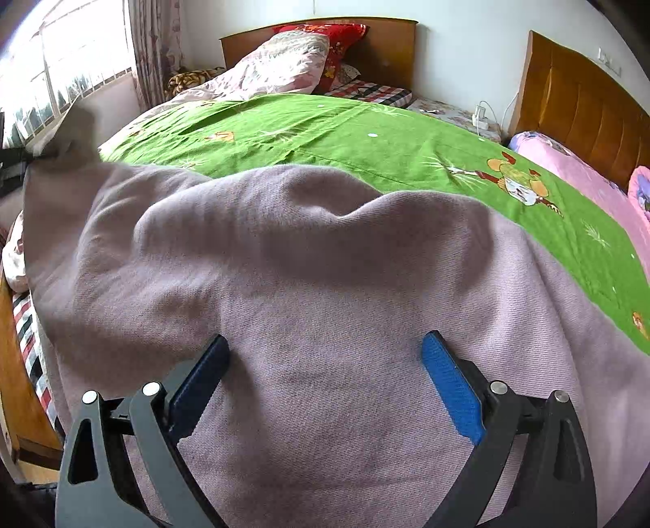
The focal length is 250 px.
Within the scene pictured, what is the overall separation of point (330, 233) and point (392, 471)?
109 millimetres

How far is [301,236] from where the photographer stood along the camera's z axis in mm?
112

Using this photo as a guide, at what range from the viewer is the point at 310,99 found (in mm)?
395

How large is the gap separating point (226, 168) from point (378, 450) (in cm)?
26.7

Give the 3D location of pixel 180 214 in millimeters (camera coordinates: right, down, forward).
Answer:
(-86, -32, 126)

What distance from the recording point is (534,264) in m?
0.108

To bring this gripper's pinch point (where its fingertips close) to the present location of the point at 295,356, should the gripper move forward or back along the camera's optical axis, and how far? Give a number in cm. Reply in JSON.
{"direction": "back", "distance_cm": 2.8}

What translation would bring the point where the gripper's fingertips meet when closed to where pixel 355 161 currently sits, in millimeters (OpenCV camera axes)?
(27, -145, 105)

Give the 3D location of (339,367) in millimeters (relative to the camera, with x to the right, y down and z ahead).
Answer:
(5, 42, 100)

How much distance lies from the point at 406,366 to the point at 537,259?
0.102 meters

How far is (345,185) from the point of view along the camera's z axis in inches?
4.93

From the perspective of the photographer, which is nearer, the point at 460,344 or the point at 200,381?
the point at 200,381

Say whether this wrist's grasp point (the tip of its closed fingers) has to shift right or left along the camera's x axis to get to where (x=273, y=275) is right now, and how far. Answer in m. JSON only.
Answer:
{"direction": "left", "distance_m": 0.027}

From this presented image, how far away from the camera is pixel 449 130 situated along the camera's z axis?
31.2cm

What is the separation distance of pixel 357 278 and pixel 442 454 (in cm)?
9.2

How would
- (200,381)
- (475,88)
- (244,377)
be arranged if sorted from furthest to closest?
(475,88)
(244,377)
(200,381)

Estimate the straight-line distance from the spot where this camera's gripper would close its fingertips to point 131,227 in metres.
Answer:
0.165

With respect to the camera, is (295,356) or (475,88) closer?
(295,356)

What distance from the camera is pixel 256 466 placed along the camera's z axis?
0.074m

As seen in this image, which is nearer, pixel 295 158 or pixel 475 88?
pixel 295 158

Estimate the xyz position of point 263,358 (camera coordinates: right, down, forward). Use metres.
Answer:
(-0.028, 0.039, 0.102)

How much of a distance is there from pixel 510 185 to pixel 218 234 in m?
0.301

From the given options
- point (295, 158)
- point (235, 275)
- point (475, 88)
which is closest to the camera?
point (235, 275)

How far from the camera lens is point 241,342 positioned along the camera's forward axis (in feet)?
0.348

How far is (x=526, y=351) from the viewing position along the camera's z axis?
88 mm

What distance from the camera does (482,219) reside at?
0.125 meters

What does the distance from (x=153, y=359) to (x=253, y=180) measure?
106 mm
